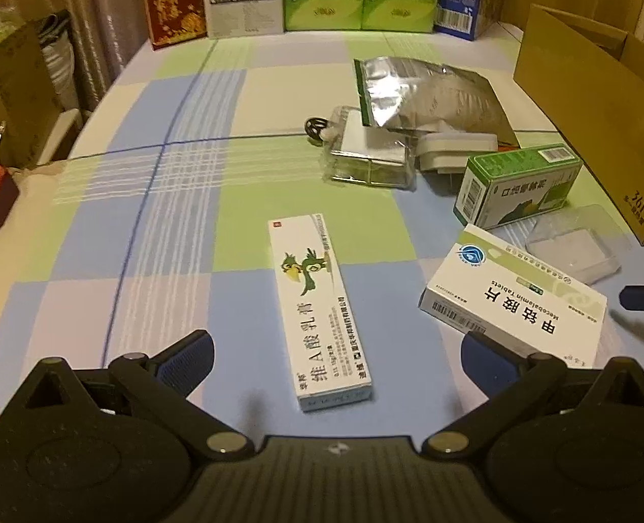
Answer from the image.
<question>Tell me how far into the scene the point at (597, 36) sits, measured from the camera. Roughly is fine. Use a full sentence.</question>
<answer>Relative to the camera, the point at (597, 36) sits at a depth of 37 centimetres.</answer>
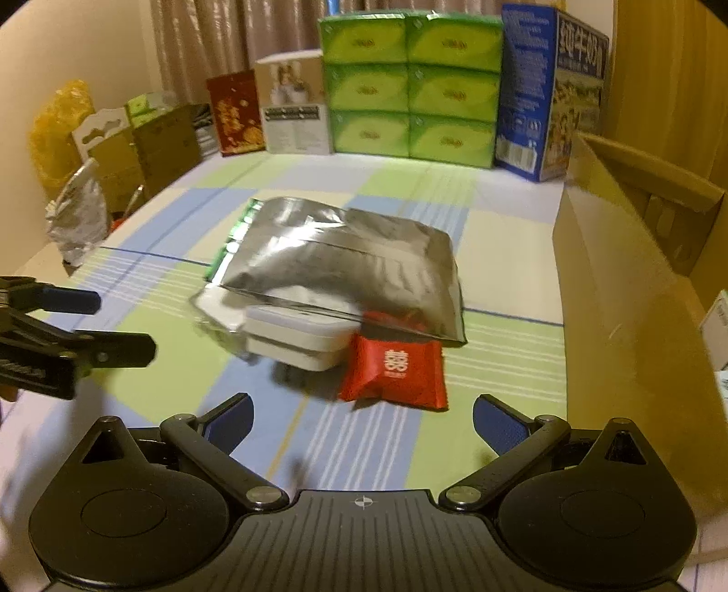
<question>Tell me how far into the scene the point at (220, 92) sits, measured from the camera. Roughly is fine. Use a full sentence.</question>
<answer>Relative to the camera, the point at (220, 92) sits at a depth of 46 centimetres.</answer>
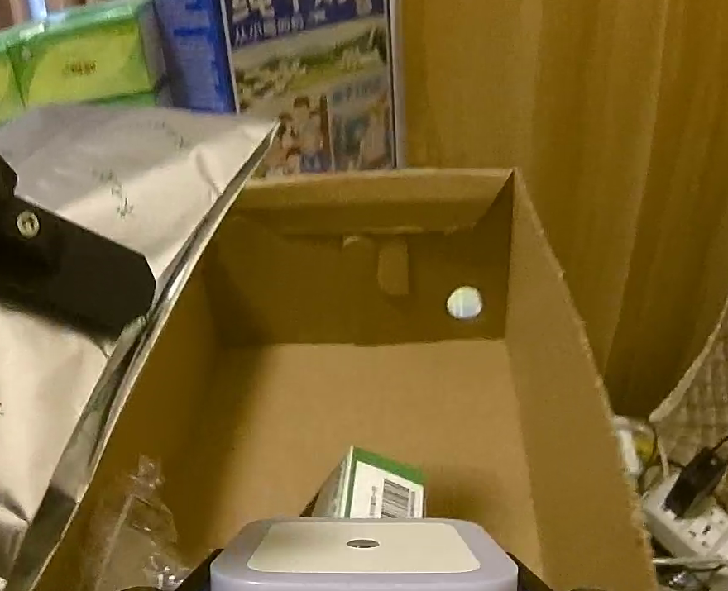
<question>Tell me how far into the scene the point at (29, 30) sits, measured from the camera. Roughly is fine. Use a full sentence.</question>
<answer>Relative to the camera, the point at (29, 30) sits at a depth of 46 centimetres.</answer>
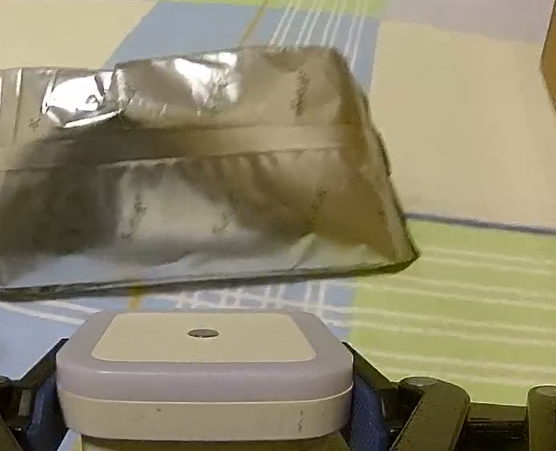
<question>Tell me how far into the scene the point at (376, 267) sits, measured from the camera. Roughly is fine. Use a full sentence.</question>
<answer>Relative to the camera, the point at (376, 267) sits at a depth of 21 centimetres.</answer>
